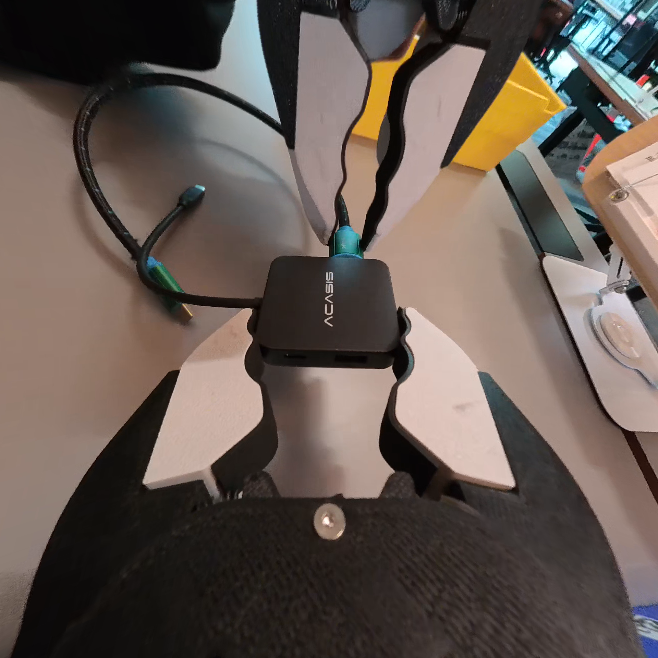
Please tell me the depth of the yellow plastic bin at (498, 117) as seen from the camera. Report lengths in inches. Roughly 13.5 in.
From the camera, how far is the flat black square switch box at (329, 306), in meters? 0.123 m or so.
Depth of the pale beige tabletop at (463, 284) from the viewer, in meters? Depth: 0.294 m.
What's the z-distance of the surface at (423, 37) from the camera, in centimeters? Roughly 11.1 cm.
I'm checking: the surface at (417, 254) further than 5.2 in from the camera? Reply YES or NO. YES
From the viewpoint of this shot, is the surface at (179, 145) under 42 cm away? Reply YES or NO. YES
